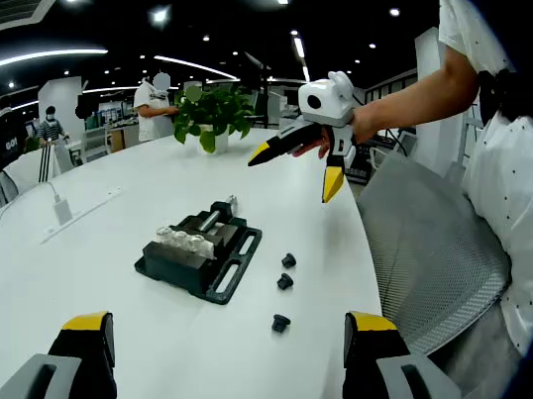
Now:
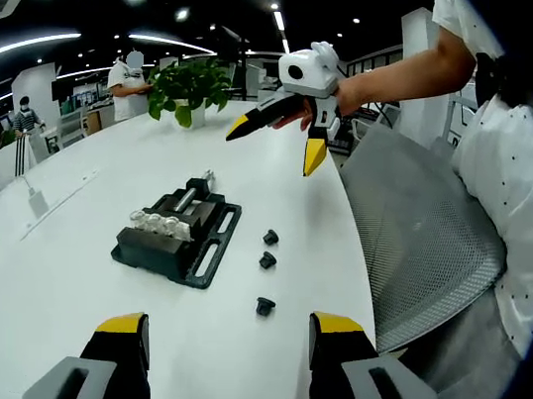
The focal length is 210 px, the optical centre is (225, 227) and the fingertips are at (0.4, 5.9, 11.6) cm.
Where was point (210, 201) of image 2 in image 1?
[232, 224]
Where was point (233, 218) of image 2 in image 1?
[253, 241]
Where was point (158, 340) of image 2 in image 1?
[176, 348]
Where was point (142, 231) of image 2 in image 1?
[167, 246]
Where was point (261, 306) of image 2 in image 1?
[276, 323]
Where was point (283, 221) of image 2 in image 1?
[301, 245]
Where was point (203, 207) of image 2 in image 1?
[226, 229]
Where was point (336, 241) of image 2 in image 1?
[351, 264]
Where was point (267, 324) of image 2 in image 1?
[282, 340]
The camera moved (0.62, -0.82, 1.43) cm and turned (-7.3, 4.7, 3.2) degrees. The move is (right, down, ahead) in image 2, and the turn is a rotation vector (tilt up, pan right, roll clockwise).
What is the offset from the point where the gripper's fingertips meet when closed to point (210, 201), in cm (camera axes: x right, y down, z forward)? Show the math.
Same point in image 1: (232, 224)
Lens distortion: small
Without the rotation = (232, 224) rotated by (7.3, -4.7, -3.2) degrees = (214, 197)
Shift in x = 214 - 210 = 4 px, too small to triangulate
Estimated depth: about 30.4 cm
Right of the camera = (x - centre x) * depth / focal length = (210 - 225) * 30.4 / 210 = -2.2 cm
Down from the camera = (y - centre y) * depth / focal length = (201 - 227) * 30.4 / 210 = -3.8 cm
From the fingertips = (right, down, depth) - fingertips = (-2.2, -3.8, 30.4) - (0.4, 5.9, 11.6) = (-2.6, -9.7, 18.8) cm
If I closed now, would that point be between the fingertips? no
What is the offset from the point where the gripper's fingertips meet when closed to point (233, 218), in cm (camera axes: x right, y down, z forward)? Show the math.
Same point in image 1: (253, 241)
Lens distortion: small
Without the rotation = (253, 241) rotated by (7.3, -4.7, -3.2) degrees = (236, 213)
Shift in y = 213 - 218 = -5 px, too small to triangulate
Estimated depth: about 30.1 cm
Right of the camera = (x - centre x) * depth / focal length = (233 - 225) * 30.1 / 210 = 1.1 cm
Down from the camera = (y - centre y) * depth / focal length = (218 - 227) * 30.1 / 210 = -1.3 cm
From the fingertips = (right, down, depth) - fingertips = (1.1, -1.3, 30.1) - (0.4, 5.9, 11.6) = (0.7, -7.2, 18.5) cm
If I closed now, would that point be between the fingertips? no
